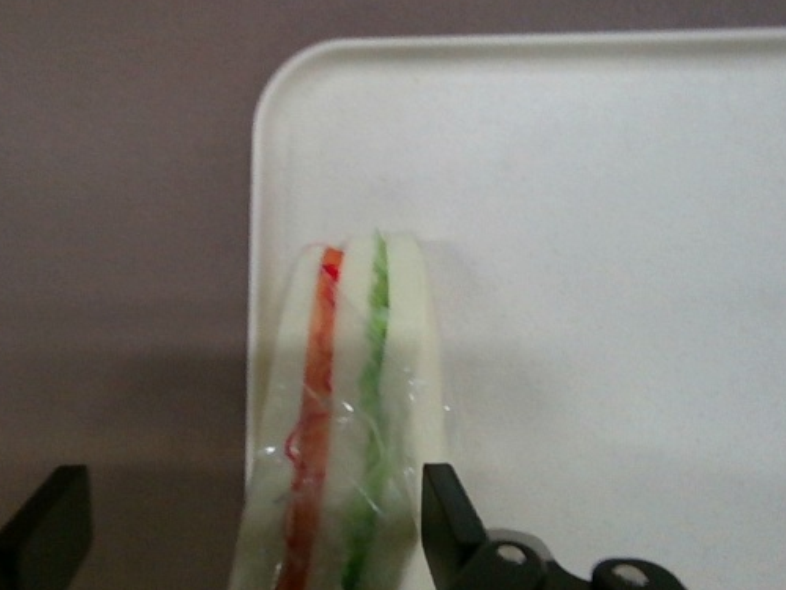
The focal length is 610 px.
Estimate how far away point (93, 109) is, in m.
0.255
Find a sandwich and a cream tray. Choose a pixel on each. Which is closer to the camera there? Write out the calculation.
Sandwich: pixel (345, 401), depth ≈ 18.5 cm
Cream tray: pixel (612, 195), depth ≈ 21.5 cm
Comparison: 18.5 < 21.5
Closer: sandwich
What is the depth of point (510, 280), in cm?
22.2
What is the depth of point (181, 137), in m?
0.248
